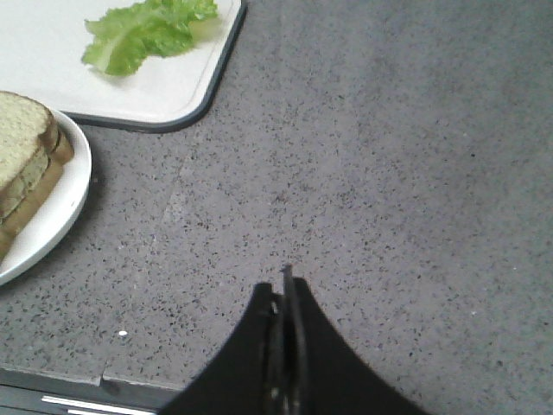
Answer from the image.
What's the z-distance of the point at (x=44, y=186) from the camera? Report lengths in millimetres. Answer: ~309 mm.
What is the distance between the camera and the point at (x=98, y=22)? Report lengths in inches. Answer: ~16.8 in.
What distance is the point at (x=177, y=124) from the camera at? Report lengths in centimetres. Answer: ~36.2 cm.
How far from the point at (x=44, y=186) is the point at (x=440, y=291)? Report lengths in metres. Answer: ~0.285 m.
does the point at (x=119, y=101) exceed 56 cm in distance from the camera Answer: No.
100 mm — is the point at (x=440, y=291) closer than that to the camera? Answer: No.
